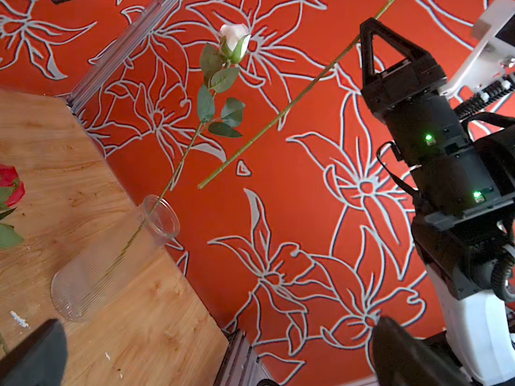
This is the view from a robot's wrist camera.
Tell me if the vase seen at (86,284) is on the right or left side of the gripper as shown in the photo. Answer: left
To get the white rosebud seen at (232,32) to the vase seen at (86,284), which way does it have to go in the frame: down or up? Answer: down
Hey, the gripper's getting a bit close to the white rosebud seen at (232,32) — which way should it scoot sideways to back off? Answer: left
